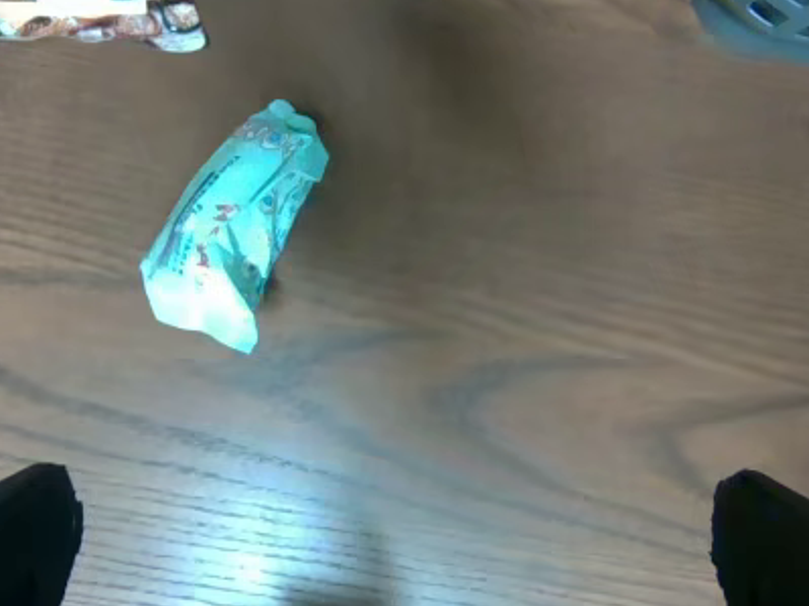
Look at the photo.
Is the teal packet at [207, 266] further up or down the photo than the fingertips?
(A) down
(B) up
(B) up
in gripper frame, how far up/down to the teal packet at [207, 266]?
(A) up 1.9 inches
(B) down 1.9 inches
(B) down 1.9 inches
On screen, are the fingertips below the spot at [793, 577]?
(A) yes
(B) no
(B) no
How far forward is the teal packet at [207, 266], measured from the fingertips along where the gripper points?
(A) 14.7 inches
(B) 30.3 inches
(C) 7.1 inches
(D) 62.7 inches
(C) 7.1 inches
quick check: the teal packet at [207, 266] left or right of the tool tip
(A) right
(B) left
(B) left
